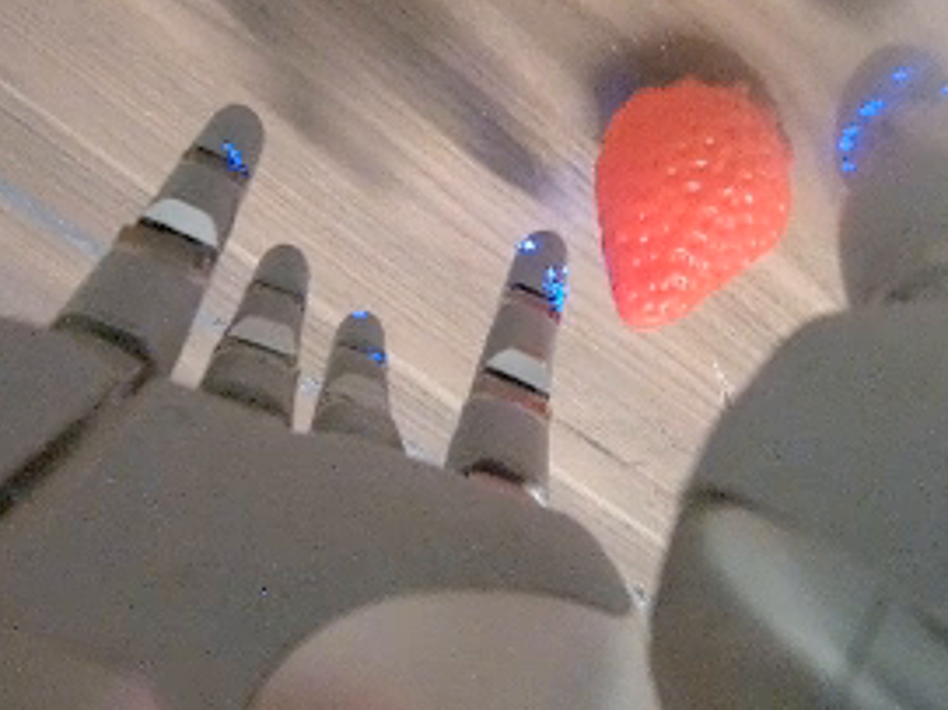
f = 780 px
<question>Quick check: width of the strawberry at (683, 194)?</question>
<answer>Probably around 1.4 in.</answer>
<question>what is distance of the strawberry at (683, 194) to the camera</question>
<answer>The depth is 5.7 in.</answer>
